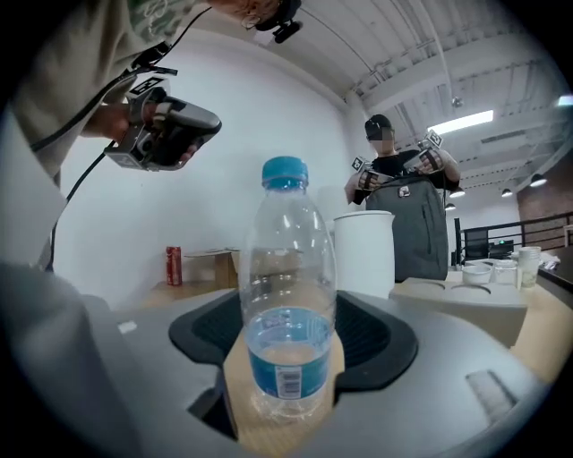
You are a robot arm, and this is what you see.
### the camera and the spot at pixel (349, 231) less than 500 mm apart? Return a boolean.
True

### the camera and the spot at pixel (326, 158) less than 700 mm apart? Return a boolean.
False

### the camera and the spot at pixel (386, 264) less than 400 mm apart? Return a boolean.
True

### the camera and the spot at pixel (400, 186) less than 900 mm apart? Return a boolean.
True

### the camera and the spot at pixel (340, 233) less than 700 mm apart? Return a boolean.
True

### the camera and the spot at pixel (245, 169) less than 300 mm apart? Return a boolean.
False

